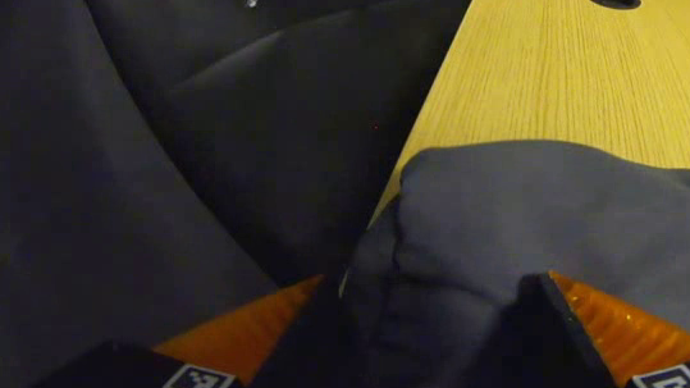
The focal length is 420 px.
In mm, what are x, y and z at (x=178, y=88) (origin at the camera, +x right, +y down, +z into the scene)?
(-185, -116, 406)

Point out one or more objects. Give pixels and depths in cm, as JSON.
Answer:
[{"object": "sleeve", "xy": [441, 278], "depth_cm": 15.4}]

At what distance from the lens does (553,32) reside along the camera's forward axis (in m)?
0.29

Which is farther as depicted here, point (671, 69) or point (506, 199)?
point (671, 69)

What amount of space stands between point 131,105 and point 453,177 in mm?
362

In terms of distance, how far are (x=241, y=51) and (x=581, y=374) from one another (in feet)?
1.40

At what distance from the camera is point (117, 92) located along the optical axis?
0.37 meters

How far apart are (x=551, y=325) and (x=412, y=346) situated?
0.169ft

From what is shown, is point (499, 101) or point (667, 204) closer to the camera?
point (667, 204)

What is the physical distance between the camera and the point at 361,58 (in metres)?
0.44

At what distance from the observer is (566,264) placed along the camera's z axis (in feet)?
0.47

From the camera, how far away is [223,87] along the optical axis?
42.4 cm

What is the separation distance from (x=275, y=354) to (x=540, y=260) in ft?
0.35

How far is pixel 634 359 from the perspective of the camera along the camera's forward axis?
0.262 ft

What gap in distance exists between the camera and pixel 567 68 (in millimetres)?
257

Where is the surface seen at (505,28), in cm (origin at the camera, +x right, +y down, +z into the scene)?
(13.8, -16.2, 31.0)

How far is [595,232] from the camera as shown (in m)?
0.15

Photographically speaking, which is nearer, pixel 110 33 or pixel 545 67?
pixel 545 67
